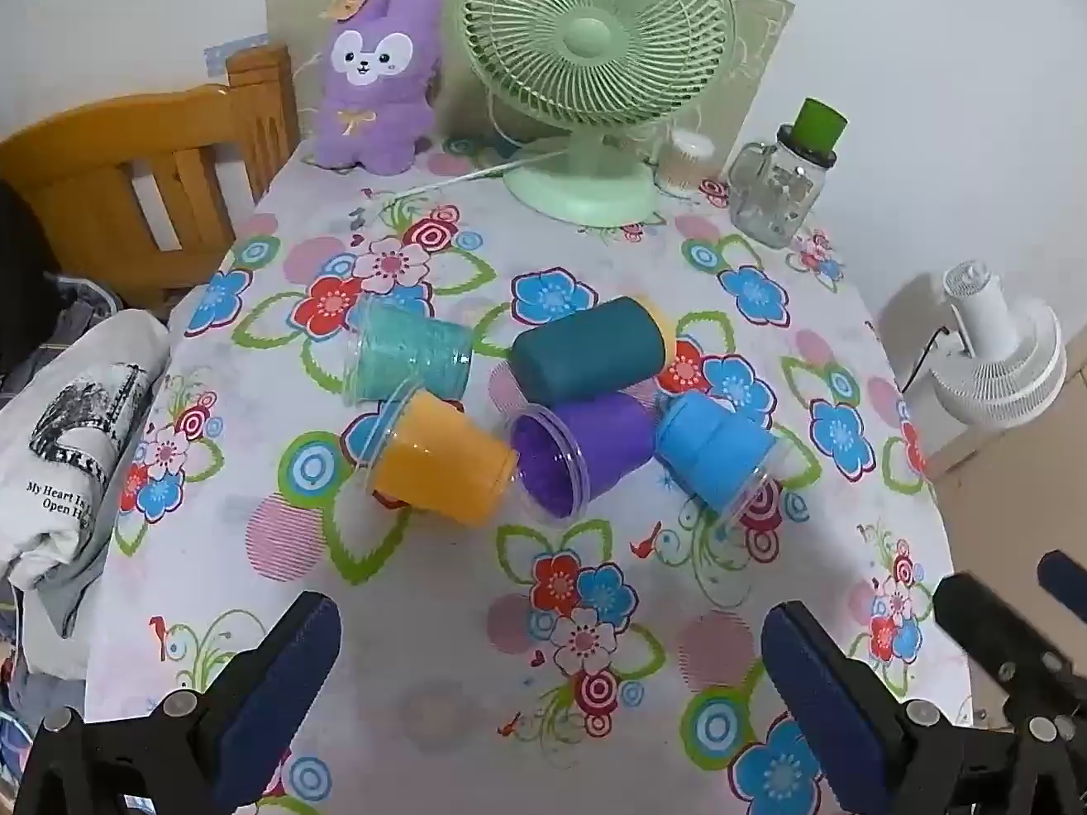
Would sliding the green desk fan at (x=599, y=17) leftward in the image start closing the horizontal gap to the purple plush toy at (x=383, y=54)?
Yes.
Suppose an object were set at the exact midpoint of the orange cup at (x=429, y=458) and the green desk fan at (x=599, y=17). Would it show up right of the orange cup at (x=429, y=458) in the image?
Yes.
